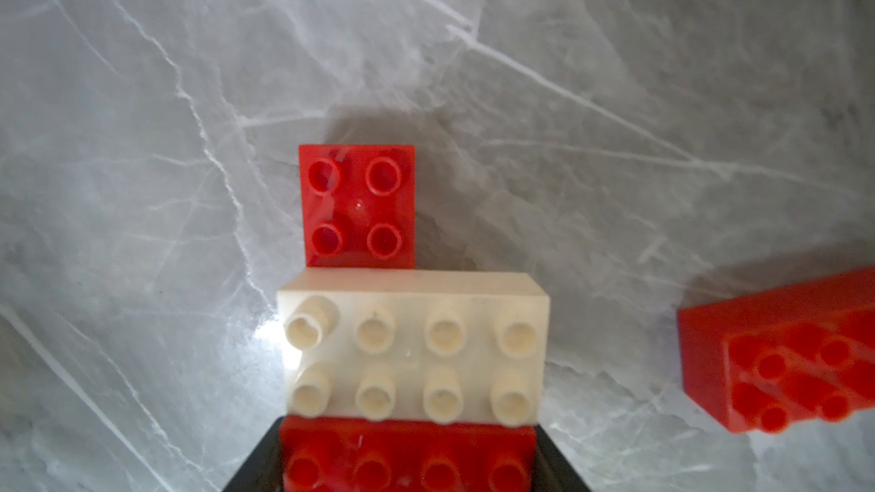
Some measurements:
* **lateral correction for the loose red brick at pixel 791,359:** 11cm to the right
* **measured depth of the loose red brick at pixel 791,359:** 9cm
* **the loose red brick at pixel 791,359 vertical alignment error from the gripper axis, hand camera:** 2cm up
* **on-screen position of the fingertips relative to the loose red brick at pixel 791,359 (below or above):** below
